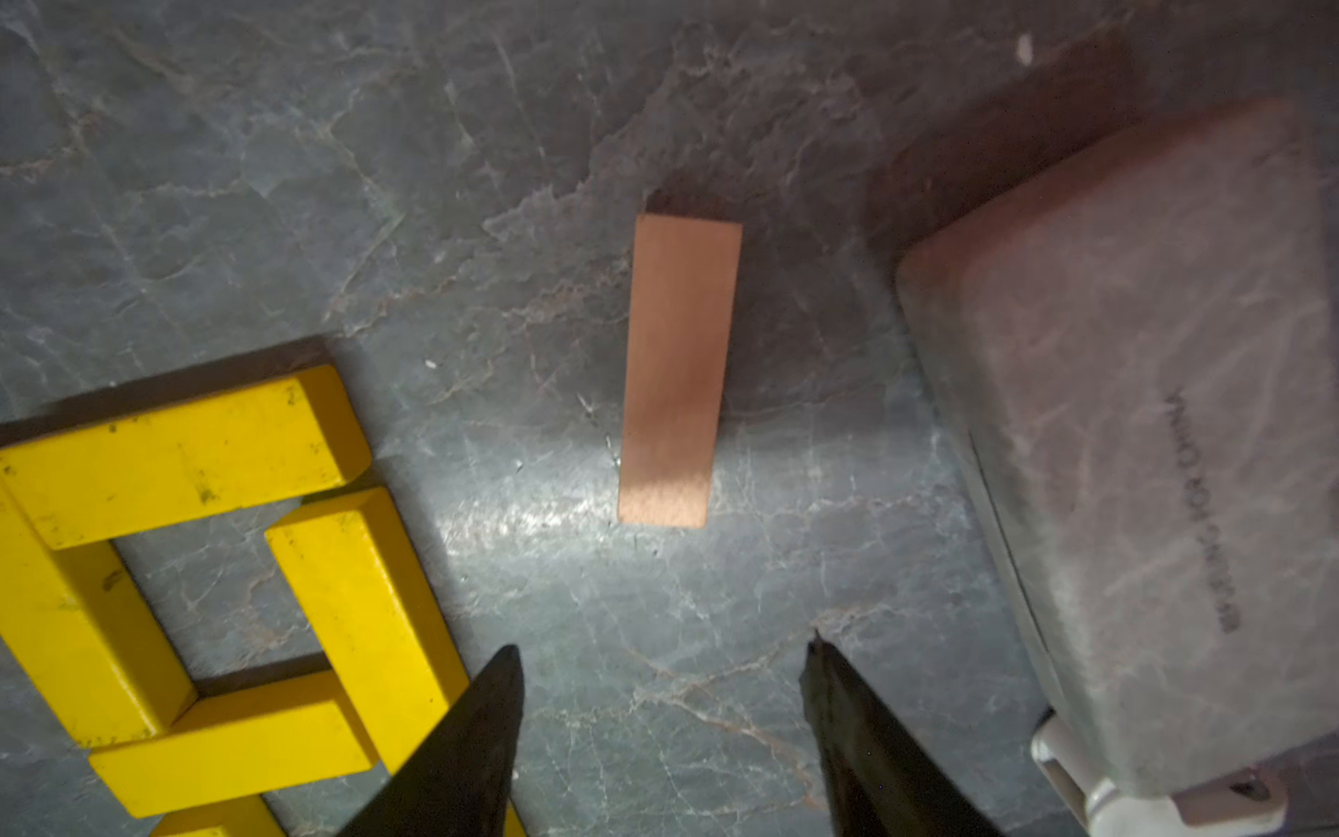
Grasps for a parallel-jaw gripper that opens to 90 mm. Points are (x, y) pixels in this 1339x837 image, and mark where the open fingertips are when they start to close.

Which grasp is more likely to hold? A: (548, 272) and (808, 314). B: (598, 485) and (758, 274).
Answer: A

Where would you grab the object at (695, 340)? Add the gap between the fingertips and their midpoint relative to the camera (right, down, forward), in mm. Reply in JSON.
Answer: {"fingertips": [[587, 366], [757, 382]], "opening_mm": 48, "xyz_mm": [3, -9, 131]}

